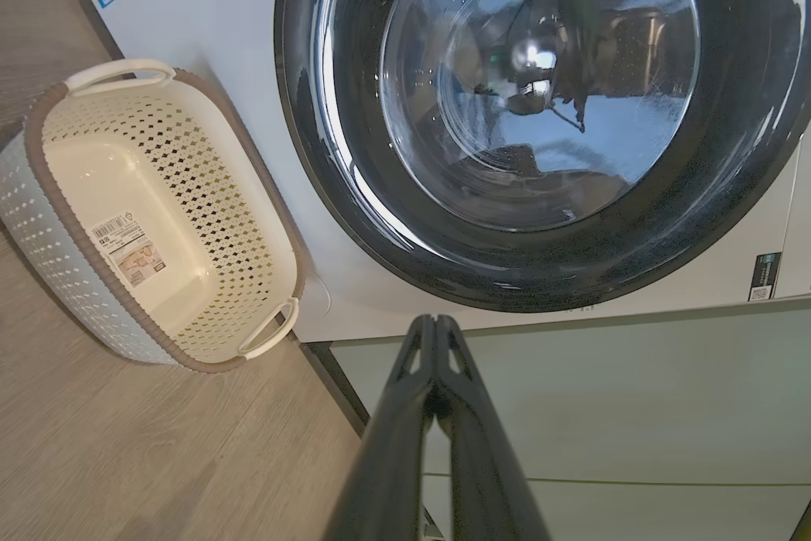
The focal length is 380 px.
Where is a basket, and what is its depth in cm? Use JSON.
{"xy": [140, 206], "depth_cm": 45.9}
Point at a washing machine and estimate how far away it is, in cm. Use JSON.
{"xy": [552, 159], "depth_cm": 40.4}
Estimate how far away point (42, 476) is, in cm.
33.4
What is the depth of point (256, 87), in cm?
42.0
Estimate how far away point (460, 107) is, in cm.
40.1
